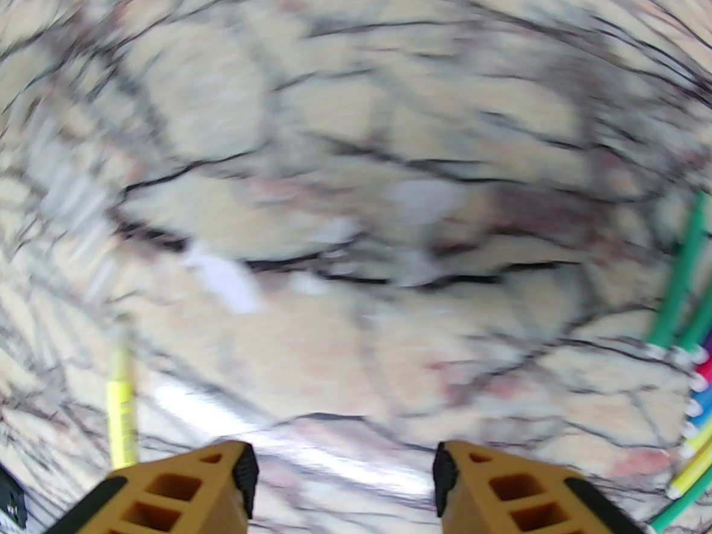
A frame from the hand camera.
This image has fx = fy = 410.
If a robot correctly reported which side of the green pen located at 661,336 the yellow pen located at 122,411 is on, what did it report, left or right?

Left

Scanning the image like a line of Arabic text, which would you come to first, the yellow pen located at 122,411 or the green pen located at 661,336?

The green pen

